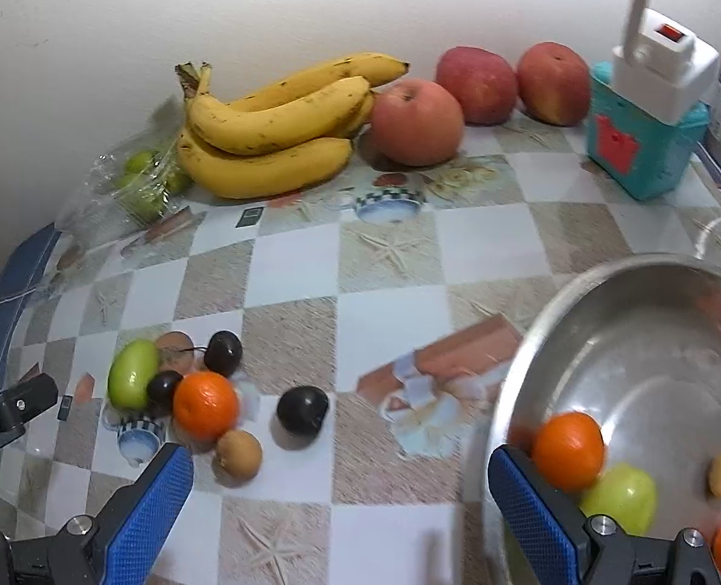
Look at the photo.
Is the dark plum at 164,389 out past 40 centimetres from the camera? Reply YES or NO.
NO
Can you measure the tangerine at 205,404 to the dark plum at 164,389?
Just about 4.6 centimetres.
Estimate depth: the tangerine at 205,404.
About 18.0 centimetres.
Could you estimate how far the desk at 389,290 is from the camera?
22.5 centimetres from the camera.
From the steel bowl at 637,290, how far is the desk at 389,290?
Estimated: 15.0 centimetres.
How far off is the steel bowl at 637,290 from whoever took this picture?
Depth: 16.6 centimetres.
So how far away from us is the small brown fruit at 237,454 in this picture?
Close to 17.0 centimetres.
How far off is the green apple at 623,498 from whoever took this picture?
Somewhere near 10.4 centimetres.
